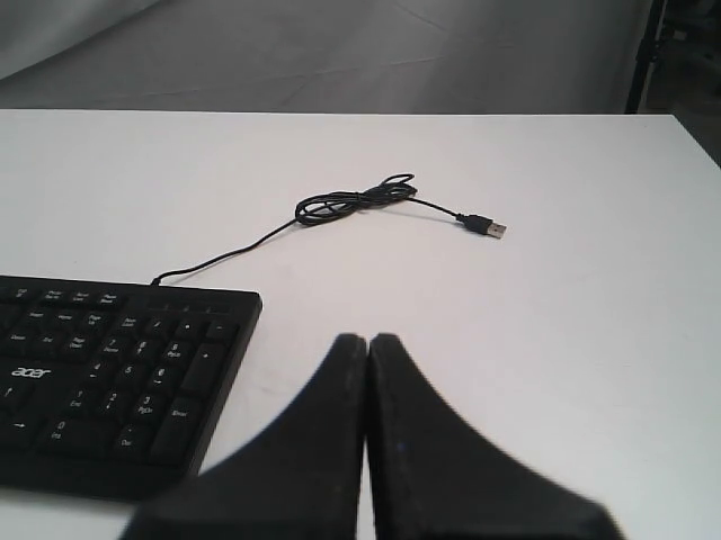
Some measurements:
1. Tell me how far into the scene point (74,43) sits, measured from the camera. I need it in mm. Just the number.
1101
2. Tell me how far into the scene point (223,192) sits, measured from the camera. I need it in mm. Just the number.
525
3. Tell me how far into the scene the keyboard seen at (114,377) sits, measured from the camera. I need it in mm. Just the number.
318
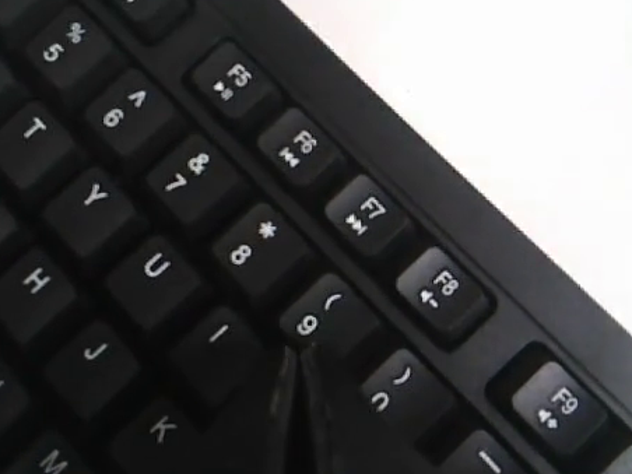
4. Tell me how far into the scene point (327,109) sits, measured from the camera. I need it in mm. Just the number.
138
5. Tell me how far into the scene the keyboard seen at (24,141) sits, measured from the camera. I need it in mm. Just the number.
137
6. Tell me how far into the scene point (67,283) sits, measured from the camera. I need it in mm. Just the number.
132
